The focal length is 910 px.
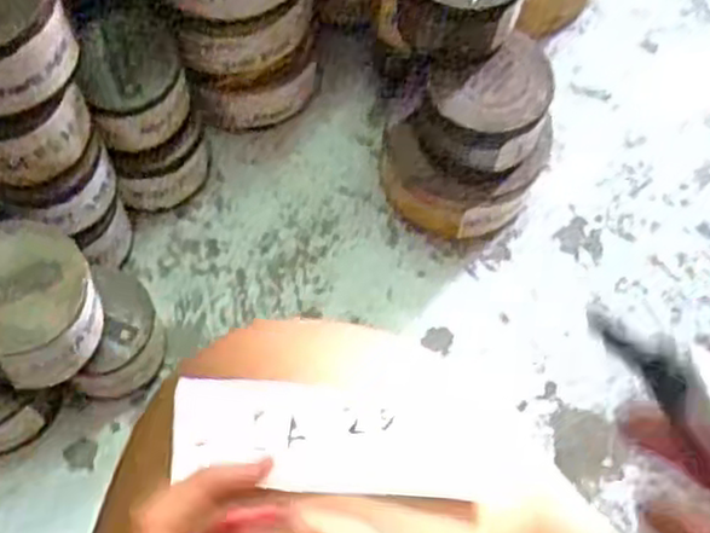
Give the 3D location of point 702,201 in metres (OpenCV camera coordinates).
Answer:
(0.222, -0.041, 0.601)

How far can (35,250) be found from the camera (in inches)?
17.76

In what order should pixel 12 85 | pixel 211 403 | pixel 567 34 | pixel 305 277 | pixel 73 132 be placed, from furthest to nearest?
pixel 567 34, pixel 305 277, pixel 73 132, pixel 12 85, pixel 211 403

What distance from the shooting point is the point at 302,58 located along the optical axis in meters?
0.587

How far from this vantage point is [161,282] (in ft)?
1.846

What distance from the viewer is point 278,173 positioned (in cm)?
59.7

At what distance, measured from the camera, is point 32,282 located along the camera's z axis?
443 millimetres

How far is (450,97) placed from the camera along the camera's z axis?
50.4cm

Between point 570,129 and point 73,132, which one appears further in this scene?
point 570,129

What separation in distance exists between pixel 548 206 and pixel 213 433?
0.385 meters

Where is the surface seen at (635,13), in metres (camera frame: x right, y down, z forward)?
(0.196, -0.176, 0.663)

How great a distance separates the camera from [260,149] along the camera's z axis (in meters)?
0.602

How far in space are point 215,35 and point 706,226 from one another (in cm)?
32.7

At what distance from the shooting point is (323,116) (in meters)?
0.614

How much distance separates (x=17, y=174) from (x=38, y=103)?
1.81 inches

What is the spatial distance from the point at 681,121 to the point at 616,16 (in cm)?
9.3

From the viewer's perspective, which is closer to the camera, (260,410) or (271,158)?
(260,410)

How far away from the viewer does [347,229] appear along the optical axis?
584 millimetres

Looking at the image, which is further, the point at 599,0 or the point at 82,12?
the point at 599,0

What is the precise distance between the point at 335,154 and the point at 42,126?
21.3cm

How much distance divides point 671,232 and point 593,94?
0.363ft

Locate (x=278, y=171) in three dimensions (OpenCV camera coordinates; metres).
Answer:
(-0.050, -0.062, 0.597)

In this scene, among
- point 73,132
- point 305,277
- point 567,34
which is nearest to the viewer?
point 73,132
